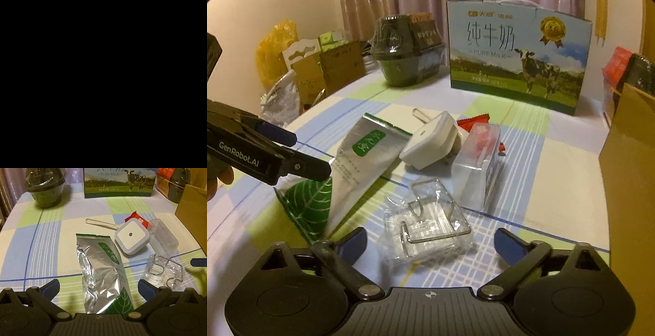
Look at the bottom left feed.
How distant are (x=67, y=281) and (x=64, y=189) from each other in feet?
1.362

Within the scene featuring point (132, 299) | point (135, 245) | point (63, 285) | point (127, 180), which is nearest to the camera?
point (132, 299)

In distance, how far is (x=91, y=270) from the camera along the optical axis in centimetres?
19.8

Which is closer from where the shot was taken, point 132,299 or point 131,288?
point 132,299

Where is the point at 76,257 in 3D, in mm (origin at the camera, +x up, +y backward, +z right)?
(-12, -250, -55)

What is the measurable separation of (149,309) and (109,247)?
171mm

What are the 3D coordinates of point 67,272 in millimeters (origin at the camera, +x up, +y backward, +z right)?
(-40, -227, -70)

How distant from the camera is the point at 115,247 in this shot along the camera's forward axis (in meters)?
0.249

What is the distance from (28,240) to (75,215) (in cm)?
15.1

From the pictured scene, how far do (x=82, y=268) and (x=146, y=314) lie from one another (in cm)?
17.0

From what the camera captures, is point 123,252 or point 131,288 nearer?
point 131,288

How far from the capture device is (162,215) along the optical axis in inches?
14.51

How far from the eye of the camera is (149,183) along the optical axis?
1.297 ft

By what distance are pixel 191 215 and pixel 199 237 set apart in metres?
0.074

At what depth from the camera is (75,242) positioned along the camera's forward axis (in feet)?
0.900

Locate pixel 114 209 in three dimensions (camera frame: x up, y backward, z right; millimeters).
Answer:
(131, -363, 34)

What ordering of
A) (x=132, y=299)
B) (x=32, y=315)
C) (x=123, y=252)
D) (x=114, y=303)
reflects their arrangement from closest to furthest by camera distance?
(x=32, y=315), (x=114, y=303), (x=132, y=299), (x=123, y=252)

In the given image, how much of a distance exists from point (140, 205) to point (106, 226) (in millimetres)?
176

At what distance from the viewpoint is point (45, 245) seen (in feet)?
0.868

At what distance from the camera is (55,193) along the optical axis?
0.324 metres

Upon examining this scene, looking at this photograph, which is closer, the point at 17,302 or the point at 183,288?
the point at 17,302

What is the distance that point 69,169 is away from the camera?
41.58 inches

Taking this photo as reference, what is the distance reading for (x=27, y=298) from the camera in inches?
3.06
